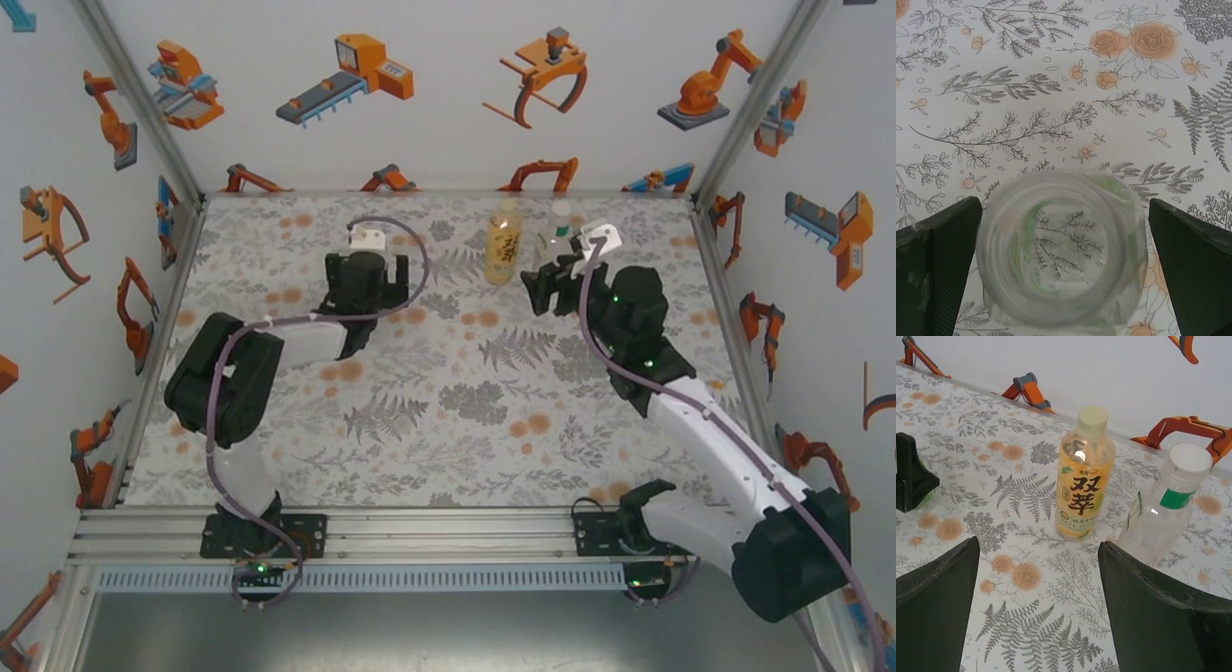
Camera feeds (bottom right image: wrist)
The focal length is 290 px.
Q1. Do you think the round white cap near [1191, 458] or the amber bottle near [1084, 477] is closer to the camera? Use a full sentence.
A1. Measured from the camera, the closer of the round white cap near [1191, 458] and the amber bottle near [1084, 477] is the round white cap.

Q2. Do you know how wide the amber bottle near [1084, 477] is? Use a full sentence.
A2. The width across the amber bottle near [1084, 477] works out to 2.3 inches.

